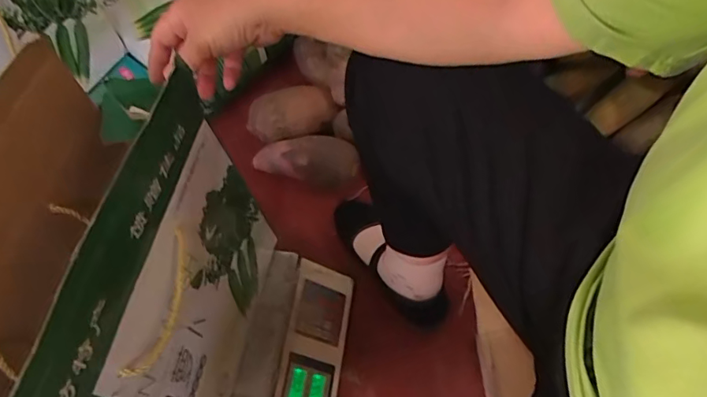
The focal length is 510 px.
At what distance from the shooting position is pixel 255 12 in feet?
1.324

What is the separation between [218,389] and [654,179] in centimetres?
48.8

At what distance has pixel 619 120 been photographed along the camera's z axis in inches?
33.54

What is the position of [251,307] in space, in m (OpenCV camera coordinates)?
(-0.128, 0.138, 0.630)

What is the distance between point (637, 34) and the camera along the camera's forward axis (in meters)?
0.307

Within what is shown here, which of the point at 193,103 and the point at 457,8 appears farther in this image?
the point at 193,103

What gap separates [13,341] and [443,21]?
446mm

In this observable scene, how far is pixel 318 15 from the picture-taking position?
38.2 centimetres

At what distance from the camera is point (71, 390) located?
33.1 cm

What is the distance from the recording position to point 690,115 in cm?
28.9

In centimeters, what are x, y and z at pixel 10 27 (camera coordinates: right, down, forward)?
(-45.0, -22.3, 68.4)

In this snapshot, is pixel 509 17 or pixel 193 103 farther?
pixel 193 103

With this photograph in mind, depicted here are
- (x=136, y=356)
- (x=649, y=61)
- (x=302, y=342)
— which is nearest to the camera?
(x=649, y=61)

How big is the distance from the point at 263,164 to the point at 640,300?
2.169 feet

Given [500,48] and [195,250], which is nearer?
[500,48]

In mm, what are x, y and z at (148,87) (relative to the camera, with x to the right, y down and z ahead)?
(-191, -103, 482)

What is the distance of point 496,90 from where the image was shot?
40.2 cm

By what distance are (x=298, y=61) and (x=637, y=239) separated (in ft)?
2.384

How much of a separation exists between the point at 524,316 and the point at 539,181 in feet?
0.386

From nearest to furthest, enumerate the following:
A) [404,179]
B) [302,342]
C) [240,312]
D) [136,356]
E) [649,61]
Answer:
[649,61] < [136,356] < [404,179] < [240,312] < [302,342]

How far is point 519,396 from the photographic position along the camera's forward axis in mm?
489

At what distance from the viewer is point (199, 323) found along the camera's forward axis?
51.0 cm

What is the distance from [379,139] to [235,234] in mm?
219
